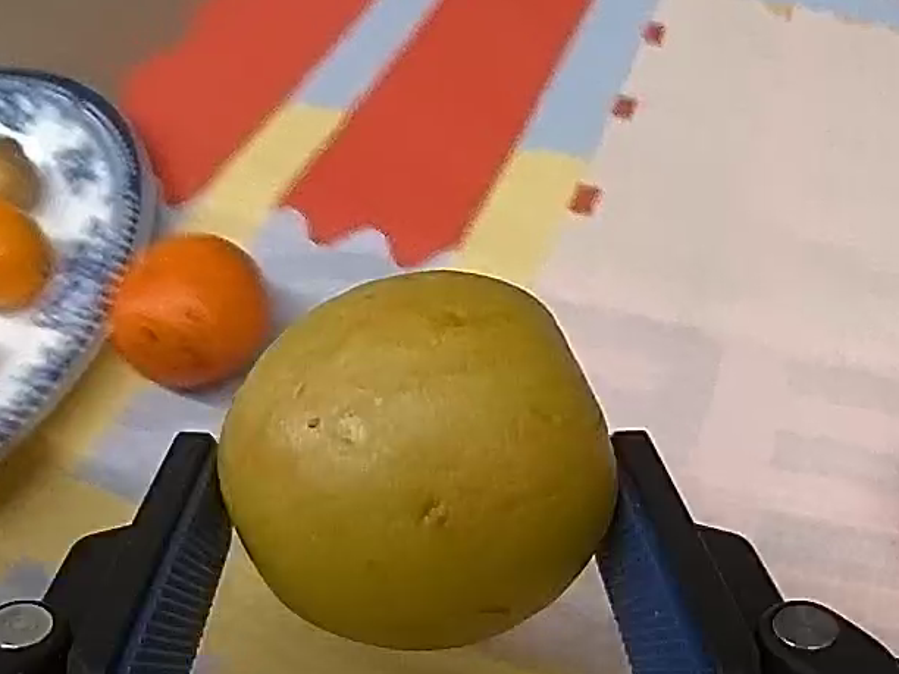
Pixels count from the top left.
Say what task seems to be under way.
Picking up or moving produce
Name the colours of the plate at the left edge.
The plate is blue and white.
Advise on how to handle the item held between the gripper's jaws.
Hold it firmly enough that it doesn't slip, but gently enough not to bruise it.
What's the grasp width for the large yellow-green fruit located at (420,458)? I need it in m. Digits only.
0.046
